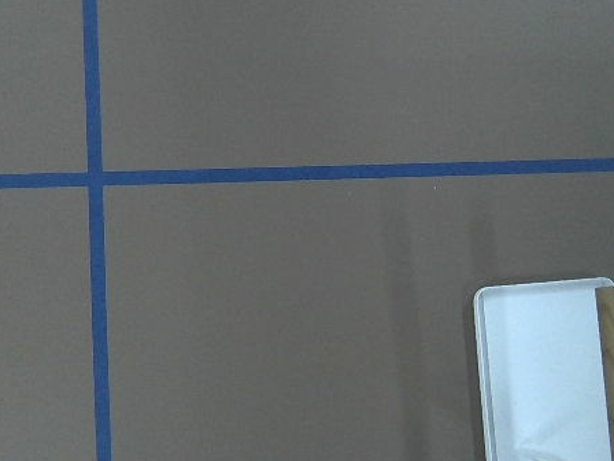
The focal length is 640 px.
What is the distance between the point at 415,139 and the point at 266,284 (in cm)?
15.3

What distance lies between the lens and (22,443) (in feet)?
1.442

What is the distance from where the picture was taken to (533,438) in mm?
459

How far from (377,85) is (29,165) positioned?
10.02 inches

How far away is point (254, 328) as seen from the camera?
0.455 metres

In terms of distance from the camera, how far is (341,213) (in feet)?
1.525

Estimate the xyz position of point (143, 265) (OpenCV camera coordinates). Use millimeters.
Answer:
(-116, 25, 454)

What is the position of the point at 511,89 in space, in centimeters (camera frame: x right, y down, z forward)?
(15.3, -10.5, 47.9)

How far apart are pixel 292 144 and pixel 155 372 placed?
18.9 cm

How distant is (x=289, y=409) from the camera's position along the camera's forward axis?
17.79 inches

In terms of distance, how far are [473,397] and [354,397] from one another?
0.289 ft

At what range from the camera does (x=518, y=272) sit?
1.540 feet

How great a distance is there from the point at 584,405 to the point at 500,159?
0.632ft

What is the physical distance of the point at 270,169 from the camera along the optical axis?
46.4cm

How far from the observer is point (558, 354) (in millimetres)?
465

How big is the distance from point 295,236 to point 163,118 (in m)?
0.126

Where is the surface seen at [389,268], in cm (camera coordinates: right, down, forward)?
(6.1, 2.8, 46.4)

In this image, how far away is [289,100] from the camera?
468 millimetres
